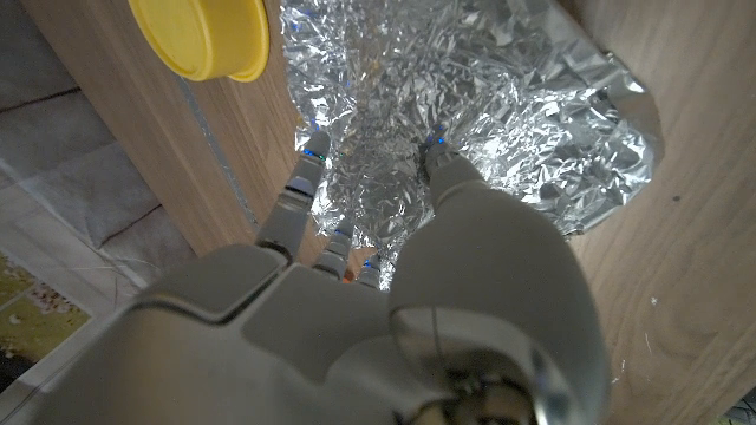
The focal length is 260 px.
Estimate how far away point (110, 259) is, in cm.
42.0
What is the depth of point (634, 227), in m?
0.15
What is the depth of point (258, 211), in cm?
33.5
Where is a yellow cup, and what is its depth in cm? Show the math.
Pixel: (201, 38)
Endpoints: (147, 41), (268, 41)
Size in the image = 268 - 147 = 121 px
True size ≈ 8.3 cm
Depth = focal length * true size / size in the image = 260 * 8.3 / 121 = 17.8 cm
